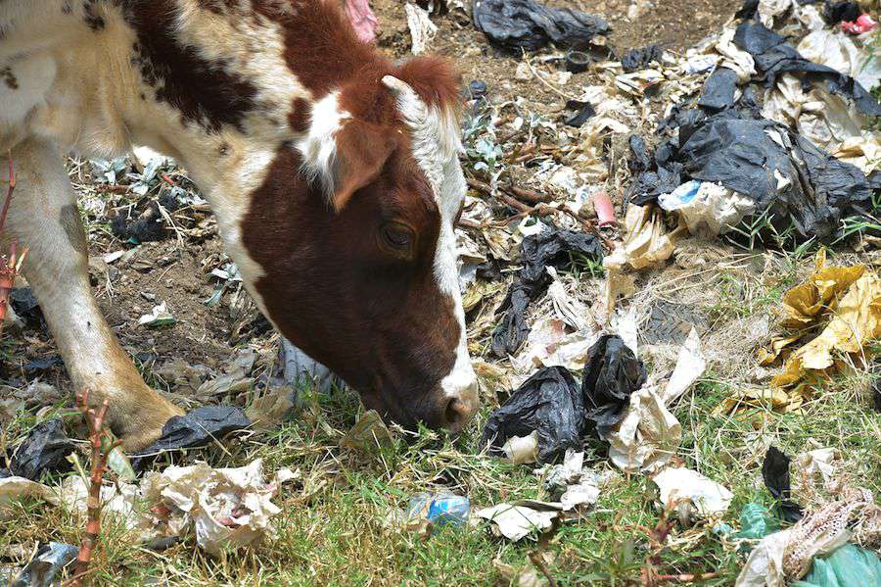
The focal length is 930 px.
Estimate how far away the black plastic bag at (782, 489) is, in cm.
317.0
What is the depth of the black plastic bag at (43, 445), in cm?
354.5
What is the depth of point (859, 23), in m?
6.074
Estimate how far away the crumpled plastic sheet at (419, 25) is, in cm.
654.7
